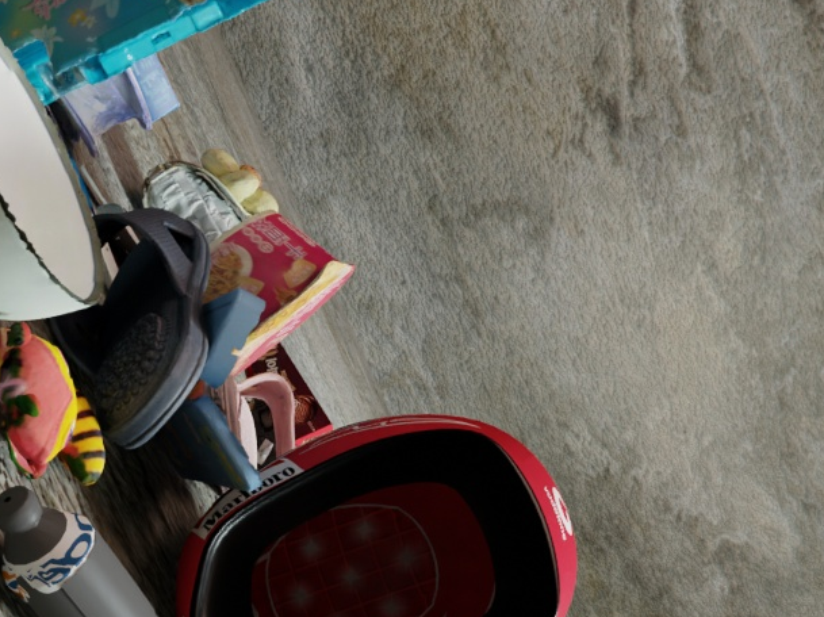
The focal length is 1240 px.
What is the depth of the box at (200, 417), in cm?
77.6
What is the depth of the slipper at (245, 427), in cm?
96.0
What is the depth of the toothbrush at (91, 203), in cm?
91.0
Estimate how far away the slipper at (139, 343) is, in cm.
74.7
